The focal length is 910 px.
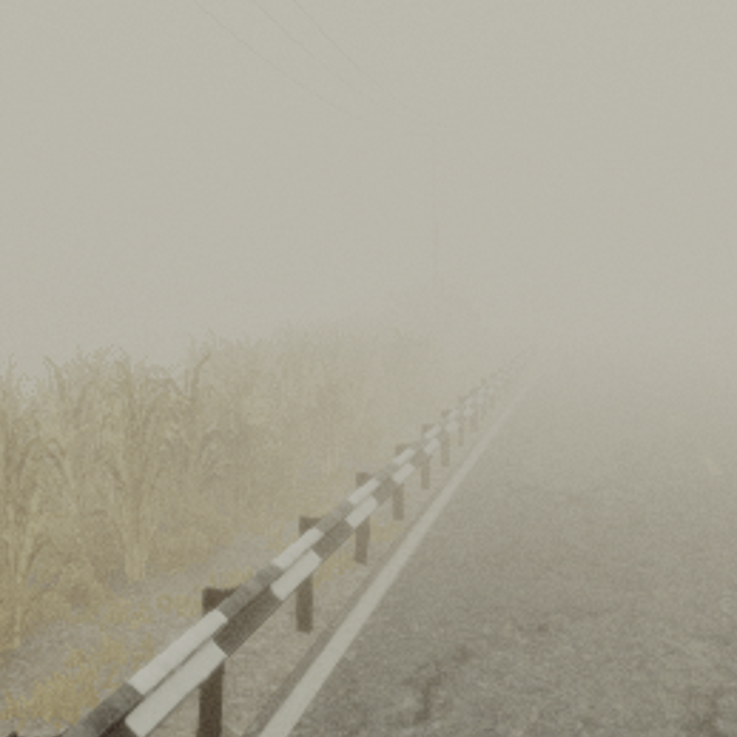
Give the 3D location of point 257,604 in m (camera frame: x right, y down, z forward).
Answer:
(-0.74, 1.45, 5.97)

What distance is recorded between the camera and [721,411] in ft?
77.5

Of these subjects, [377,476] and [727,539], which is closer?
[377,476]

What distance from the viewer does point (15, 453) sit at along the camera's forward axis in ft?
25.2

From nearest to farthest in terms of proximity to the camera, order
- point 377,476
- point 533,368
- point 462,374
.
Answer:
1. point 377,476
2. point 462,374
3. point 533,368

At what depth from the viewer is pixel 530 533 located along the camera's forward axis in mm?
10688

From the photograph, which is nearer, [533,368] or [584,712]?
[584,712]

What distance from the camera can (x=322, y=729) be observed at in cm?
585

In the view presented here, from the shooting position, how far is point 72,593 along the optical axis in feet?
26.4

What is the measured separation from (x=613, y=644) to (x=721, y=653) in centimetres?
75

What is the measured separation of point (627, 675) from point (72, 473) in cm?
563

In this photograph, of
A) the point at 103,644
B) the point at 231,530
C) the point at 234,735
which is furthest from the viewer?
the point at 231,530

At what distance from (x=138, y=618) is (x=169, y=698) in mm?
3324

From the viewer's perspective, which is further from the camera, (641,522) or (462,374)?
(462,374)

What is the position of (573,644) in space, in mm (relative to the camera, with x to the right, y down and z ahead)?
(1454, 1984, 7371)

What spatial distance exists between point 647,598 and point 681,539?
235 cm

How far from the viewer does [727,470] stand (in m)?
15.1

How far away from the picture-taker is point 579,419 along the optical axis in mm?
20836

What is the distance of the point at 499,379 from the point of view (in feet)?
75.2

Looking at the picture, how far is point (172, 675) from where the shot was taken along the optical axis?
15.6 feet

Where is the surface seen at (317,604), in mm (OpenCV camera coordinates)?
(-520, 2044, 8503)

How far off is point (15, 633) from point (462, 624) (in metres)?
3.45
